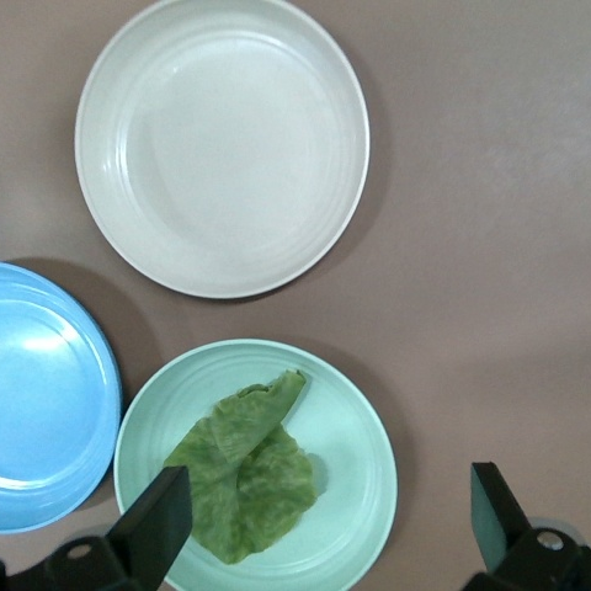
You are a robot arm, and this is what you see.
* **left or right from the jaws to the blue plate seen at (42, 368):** Left
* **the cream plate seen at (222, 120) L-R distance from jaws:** 3.3 inches left
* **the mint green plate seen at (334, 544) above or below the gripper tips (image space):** Below
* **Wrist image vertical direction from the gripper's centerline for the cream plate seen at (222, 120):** Up
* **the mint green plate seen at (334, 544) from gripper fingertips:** 8.3 inches
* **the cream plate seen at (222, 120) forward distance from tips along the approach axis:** 7.1 inches
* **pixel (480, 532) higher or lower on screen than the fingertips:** Lower
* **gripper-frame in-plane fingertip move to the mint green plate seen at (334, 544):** 0.3 inches left, then 5.4 inches down
